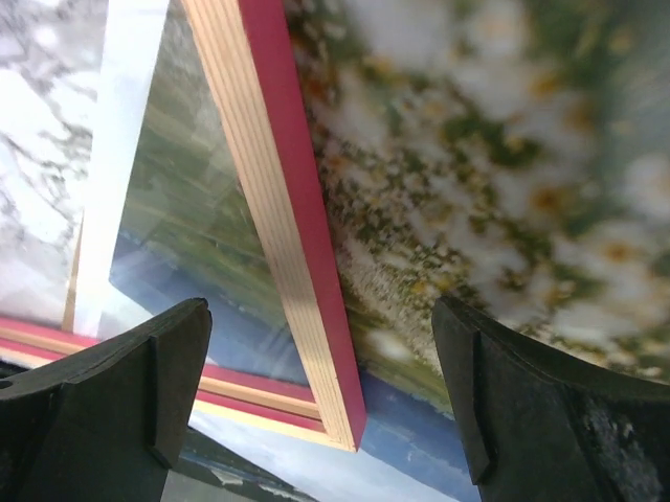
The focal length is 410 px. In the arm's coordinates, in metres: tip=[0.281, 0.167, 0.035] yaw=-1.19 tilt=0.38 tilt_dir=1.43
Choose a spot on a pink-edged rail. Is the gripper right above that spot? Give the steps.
Pink-edged rail: at (274, 209)
Where the gripper would land: (321, 307)
Gap right in the image ~ -0.011 m
Gap up in the image ~ 0.043 m
Image right, in the arm's axes = (cos(yaw), sin(yaw)) = (cos(-1.19), sin(-1.19)) = (0.372, -0.928)
Image up, in the arm's axes = (-sin(yaw), cos(yaw)) = (0.928, 0.372)
Move = gap right * image right + gap up * image up = -0.011 * (0.372, -0.928) + 0.043 * (0.928, 0.372) = (0.036, 0.026) m
Goal = tip + move = (0.281, 0.167) + (0.036, 0.026) = (0.317, 0.193) m
Length of the move = sqrt(0.036**2 + 0.026**2) = 0.044 m
Lined up (within 0.02 m)? 0.044 >= 0.02, so no
